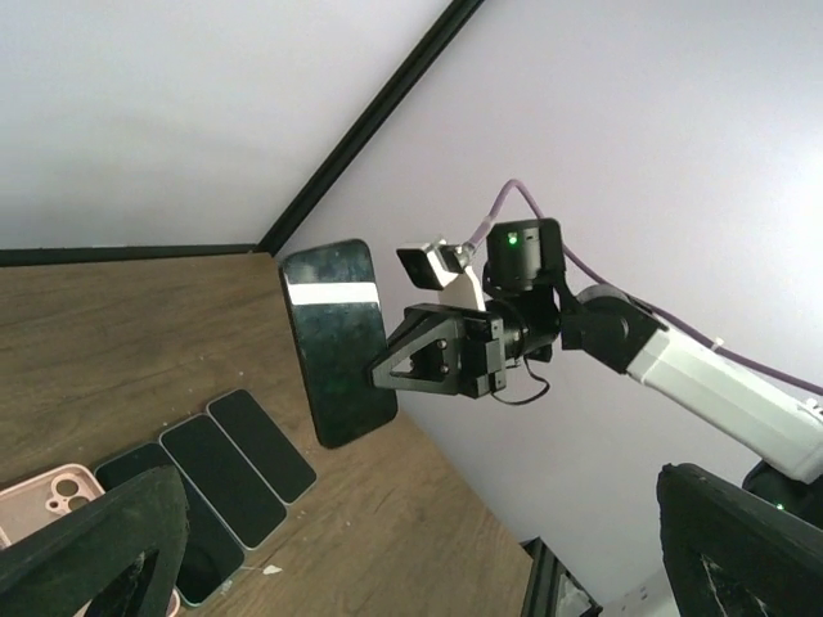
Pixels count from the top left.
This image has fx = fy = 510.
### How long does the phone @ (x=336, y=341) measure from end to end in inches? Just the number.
5.6

